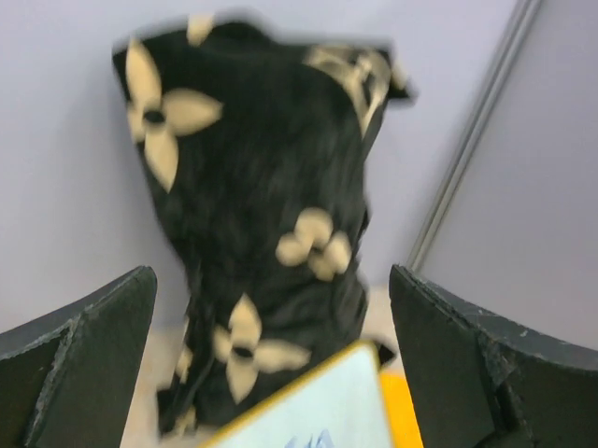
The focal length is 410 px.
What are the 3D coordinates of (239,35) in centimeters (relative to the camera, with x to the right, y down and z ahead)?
(-7.4, -23.5, 49.6)

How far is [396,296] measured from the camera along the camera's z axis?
0.14 m

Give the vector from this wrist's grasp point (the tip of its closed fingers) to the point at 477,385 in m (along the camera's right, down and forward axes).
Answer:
(0.049, 0.015, -0.061)

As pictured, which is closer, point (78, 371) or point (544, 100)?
point (78, 371)

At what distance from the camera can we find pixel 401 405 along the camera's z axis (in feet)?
2.23

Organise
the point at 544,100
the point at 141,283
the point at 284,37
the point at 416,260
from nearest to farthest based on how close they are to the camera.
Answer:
the point at 141,283 < the point at 284,37 < the point at 544,100 < the point at 416,260

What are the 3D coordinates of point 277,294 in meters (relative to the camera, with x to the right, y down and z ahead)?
(-0.029, 0.095, 0.545)

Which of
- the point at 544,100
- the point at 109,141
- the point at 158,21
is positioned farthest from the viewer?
the point at 544,100

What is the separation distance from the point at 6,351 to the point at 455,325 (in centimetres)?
9.5

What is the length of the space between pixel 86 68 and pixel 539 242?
84.0cm

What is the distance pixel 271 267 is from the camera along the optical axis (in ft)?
1.74

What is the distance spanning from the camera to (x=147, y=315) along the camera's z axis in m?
0.14

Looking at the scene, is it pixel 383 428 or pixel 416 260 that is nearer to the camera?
pixel 383 428

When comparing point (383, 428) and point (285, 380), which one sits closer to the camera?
point (383, 428)

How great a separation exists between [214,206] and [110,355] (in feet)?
1.35

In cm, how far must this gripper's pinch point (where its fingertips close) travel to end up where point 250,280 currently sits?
39.6

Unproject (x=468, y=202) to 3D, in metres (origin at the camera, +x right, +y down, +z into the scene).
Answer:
(0.384, -0.050, 0.944)

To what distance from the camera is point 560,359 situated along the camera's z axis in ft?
0.23

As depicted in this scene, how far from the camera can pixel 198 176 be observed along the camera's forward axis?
1.638 feet

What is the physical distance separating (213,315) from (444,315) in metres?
0.48

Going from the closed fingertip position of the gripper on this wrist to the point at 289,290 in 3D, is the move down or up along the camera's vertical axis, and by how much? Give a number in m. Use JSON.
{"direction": "down", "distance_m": 0.071}

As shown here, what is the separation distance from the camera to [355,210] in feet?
1.91

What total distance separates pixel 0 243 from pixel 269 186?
42.0cm

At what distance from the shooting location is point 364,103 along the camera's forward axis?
21.24 inches

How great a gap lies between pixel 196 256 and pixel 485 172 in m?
0.67

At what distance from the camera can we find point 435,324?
110 mm

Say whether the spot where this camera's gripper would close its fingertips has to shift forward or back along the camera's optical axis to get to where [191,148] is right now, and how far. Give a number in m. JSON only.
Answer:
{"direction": "forward", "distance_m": 0.338}
